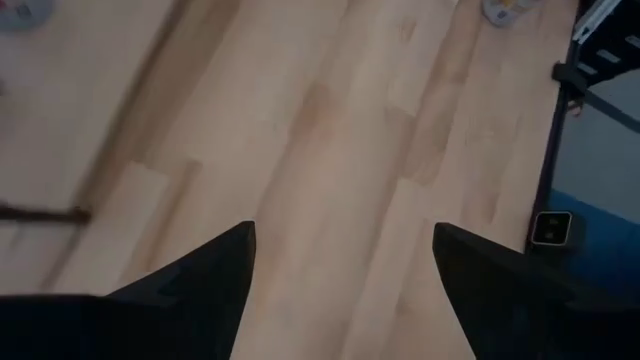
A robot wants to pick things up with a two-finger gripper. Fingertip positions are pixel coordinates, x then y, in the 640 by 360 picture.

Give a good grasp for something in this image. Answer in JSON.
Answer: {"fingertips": [[537, 266], [551, 202]]}

